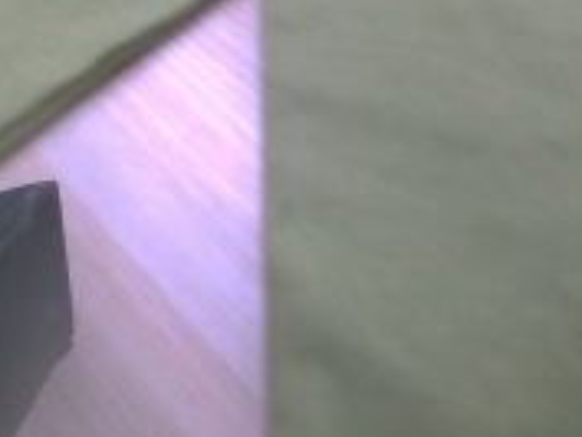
<question>Find the difference in distance from the camera, the point at [415, 27] versus the point at [215, 330].</question>
<answer>The depth of the point at [415, 27] exceeds that of the point at [215, 330] by 2.2 centimeters.</answer>
<question>What distance separates the sleeve located at [544, 182] from the camera?</question>
<answer>From the lens, the sleeve located at [544, 182] is about 13.4 centimeters away.</answer>
<question>At what distance from the camera does the point at [87, 415] appear?</question>
<answer>The camera is separated from the point at [87, 415] by 12.3 centimeters.</answer>
